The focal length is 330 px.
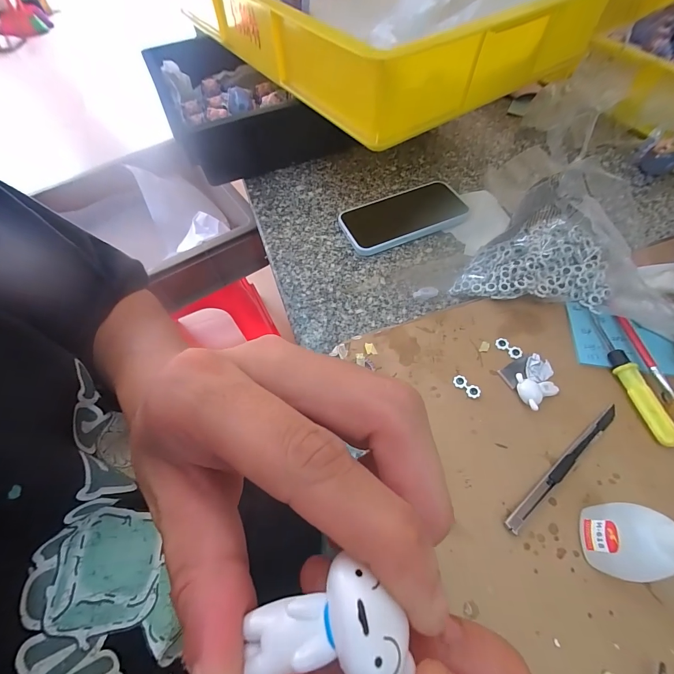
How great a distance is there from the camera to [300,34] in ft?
1.168

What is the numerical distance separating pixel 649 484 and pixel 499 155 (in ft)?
1.585

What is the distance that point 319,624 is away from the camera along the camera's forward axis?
0.071 metres

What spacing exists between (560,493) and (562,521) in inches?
0.82

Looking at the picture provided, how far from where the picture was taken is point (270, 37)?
427 millimetres

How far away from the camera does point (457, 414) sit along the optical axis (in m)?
0.303

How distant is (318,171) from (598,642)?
0.585m

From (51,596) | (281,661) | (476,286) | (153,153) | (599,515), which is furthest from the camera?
(153,153)

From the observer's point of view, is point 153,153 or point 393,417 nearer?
point 393,417

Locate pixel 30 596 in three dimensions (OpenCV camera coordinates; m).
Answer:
(-0.157, 0.133, 0.169)

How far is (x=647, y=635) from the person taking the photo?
0.719ft

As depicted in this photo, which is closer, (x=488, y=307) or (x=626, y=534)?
(x=626, y=534)

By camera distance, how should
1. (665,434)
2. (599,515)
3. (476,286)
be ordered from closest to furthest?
(599,515), (665,434), (476,286)

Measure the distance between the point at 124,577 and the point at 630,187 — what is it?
0.710 m

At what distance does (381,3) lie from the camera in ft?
2.308

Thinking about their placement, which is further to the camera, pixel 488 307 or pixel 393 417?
pixel 488 307

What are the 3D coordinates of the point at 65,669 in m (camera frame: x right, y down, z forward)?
(-0.137, 0.168, 0.167)

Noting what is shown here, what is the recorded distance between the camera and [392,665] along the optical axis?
64 mm

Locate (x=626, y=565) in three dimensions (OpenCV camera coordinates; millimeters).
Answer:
(190, 150, 216)

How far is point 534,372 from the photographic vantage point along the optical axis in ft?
1.038

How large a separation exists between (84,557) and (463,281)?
1.285 feet

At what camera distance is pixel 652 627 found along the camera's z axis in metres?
0.221

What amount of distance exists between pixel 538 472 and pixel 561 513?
0.031m
